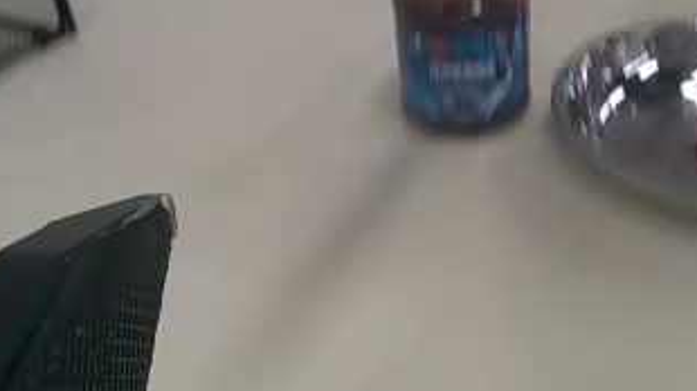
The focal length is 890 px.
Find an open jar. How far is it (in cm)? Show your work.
Position in the image: (464, 25)
Edge pixels: (396, 26), (529, 26)
Apparent span = 529 - 396 = 133 px
True span ≈ 5.3 cm
Depth = focal length · true span / apparent span = 890 · 5.3 / 133 = 35.5 cm
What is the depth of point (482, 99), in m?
0.36
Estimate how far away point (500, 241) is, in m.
0.32
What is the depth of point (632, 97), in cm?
37.7
